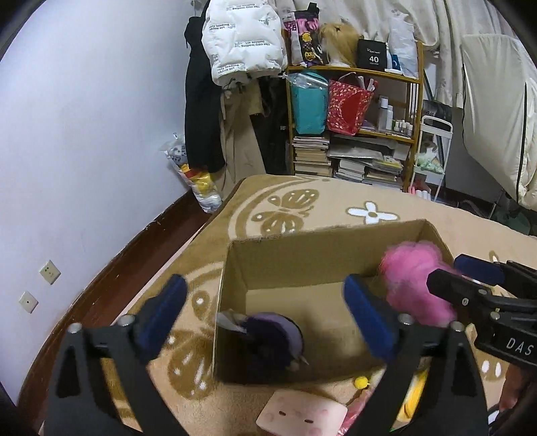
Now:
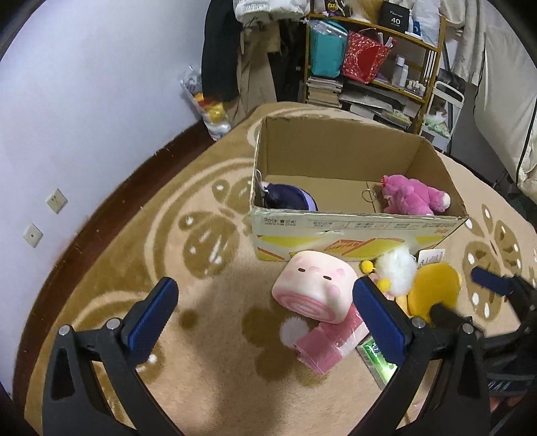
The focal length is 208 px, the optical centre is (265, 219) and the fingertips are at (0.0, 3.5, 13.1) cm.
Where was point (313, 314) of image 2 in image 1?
out of view
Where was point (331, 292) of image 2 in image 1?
[312, 433]
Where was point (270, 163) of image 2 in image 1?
[248, 280]
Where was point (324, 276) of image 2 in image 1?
[305, 420]
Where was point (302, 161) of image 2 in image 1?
[285, 276]
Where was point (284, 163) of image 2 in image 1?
[265, 278]
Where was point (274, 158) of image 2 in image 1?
[251, 275]
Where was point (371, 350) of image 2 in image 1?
out of view
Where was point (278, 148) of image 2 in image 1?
[255, 268]
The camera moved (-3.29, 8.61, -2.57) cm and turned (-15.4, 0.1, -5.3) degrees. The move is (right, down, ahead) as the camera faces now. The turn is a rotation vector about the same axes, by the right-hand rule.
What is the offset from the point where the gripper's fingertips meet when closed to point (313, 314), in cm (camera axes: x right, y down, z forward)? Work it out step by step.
In image 1: out of view, so can't triangulate
Depth by eye ≈ 17.9 cm
Right of the camera ≈ 4.5 cm
Down from the camera ≈ 9.1 cm
Offset = (right, down, depth) - fingertips = (4.5, 9.1, 17.9) - (0.0, 3.5, 13.1) = (4.5, 5.6, 4.8) cm
Would closing now pinch that exact spot? no
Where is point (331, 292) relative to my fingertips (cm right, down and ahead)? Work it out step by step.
In image 1: (312, 433)
Lens distortion: too large to triangulate
Depth by eye ≈ 16.6 cm
Right of the camera ≈ 5.7 cm
Down from the camera ≈ 6.4 cm
Offset = (right, down, depth) - fingertips = (5.7, 6.4, 16.6) - (0.0, 3.5, 13.1) = (5.7, 2.9, 3.5) cm
Would closing now pinch that exact spot? no
